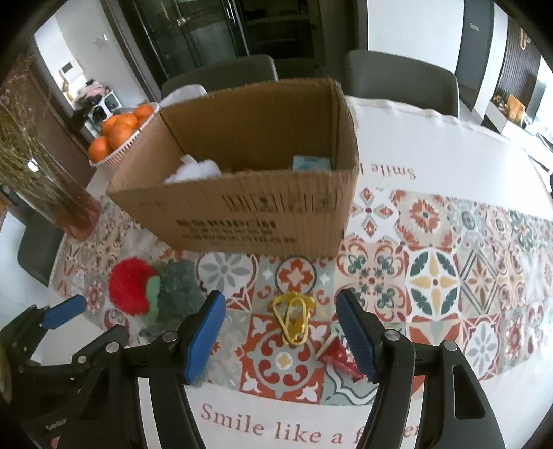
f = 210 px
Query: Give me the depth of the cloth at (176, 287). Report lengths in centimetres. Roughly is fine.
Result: Approx. 23 centimetres
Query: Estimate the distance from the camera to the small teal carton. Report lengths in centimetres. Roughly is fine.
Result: Approx. 27 centimetres
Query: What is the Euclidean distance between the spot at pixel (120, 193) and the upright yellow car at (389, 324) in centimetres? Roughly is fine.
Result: Not found
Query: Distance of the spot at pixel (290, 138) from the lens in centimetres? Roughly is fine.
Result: Approx. 26 centimetres
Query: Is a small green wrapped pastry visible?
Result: No
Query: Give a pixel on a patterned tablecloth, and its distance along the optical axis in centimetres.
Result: (449, 263), 22 centimetres
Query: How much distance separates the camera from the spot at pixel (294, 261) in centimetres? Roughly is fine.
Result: Approx. 26 centimetres
